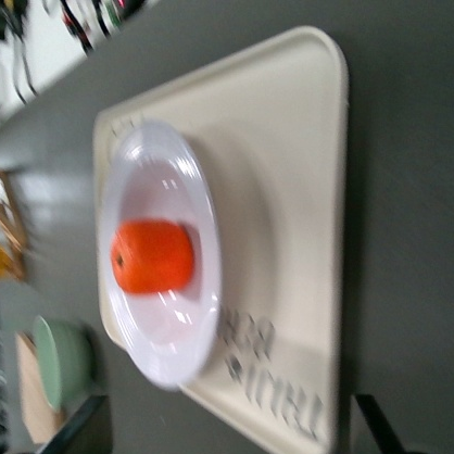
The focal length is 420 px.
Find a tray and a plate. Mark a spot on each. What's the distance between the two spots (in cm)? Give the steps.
Tray: at (291, 217), depth ~ 26.8 cm
Plate: at (161, 325), depth ~ 39.9 cm
Offset across the image ~ 14.2 cm
Depth offset = 39.9 - 26.8 = 13.1 cm
Total distance = sqrt(offset across the image**2 + depth offset**2) = sqrt(14.2**2 + 13.1**2) = 19.3 cm
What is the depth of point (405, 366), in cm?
21.5
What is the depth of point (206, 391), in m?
0.360
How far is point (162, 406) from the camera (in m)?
0.447
